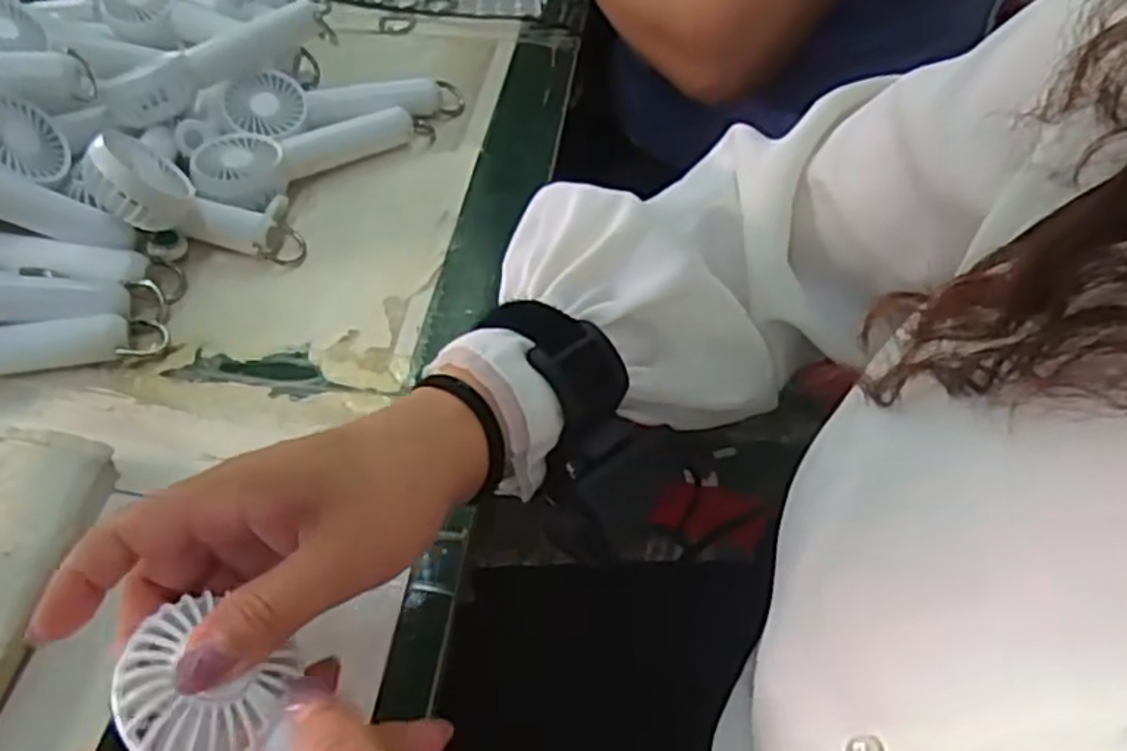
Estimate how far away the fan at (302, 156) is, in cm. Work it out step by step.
Opposite edges: (189, 176), (411, 140)
Physical size ≈ 14.7 cm
Apparent size = √((411 − 189)² + (176 − 140)²) = 225 px
Focal length ≈ 820 px
Depth = focal length × physical size / apparent size = 820 × 14.7 / 225 = 53.6 cm
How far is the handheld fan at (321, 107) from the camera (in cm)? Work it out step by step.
Opposite edges: (200, 102), (460, 114)
Physical size ≈ 18.0 cm
Apparent size = √((460 − 200)² + (114 − 102)²) = 260 px
Depth = focal length × physical size / apparent size = 820 × 18.0 / 260 = 56.8 cm
